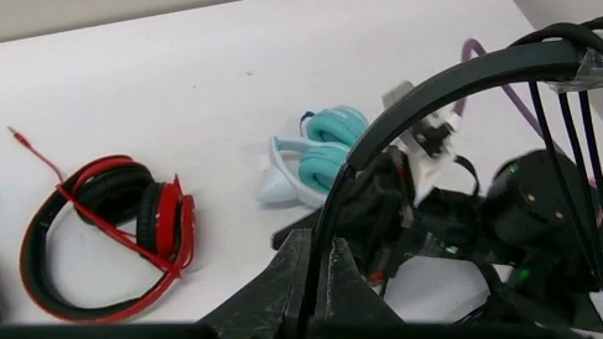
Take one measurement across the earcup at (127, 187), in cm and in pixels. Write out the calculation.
True size: about 7.1 cm
Edge pixels: (93, 210), (149, 173)
Size in the image = sqrt((149 - 93)^2 + (210 - 173)^2) = 67 px
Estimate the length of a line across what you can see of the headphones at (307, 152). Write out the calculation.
True size: about 13.8 cm
Edge pixels: (278, 202), (333, 108)
Size in the image = sqrt((333 - 278)^2 + (202 - 108)^2) = 109 px
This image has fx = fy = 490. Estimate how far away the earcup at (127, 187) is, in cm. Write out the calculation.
Depth = focal length * true size / size in the image = 490 * 7.1 / 67 = 51.9 cm
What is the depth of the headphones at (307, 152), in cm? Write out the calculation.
Depth = focal length * true size / size in the image = 490 * 13.8 / 109 = 62.0 cm
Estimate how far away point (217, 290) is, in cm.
56.4
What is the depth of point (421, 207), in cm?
37.2
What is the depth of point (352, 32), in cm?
78.6
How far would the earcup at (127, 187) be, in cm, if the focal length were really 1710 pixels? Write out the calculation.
Depth = focal length * true size / size in the image = 1710 * 7.1 / 67 = 181.2 cm
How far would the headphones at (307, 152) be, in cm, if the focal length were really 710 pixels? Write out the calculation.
Depth = focal length * true size / size in the image = 710 * 13.8 / 109 = 89.9 cm
